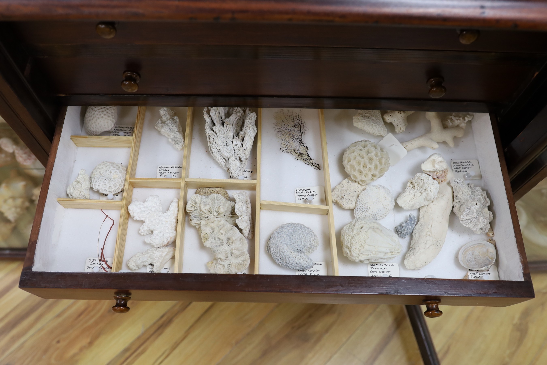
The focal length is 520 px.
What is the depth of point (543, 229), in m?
0.798
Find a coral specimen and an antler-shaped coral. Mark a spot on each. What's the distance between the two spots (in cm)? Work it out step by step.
Coral specimen: at (430, 228), depth: about 65.8 cm
Antler-shaped coral: at (434, 134), depth: about 70.3 cm
Offset across the image: about 12.4 cm
Depth offset = 70.3 - 65.8 = 4.5 cm
Total distance = sqrt(offset across the image^2 + depth offset^2) = sqrt(12.4^2 + 4.5^2) = 13.2 cm
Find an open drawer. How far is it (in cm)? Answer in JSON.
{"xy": [268, 209], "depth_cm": 68.3}
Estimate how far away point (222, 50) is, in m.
0.550
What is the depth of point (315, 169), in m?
0.717
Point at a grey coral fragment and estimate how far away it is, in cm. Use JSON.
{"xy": [230, 137], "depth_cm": 68.5}
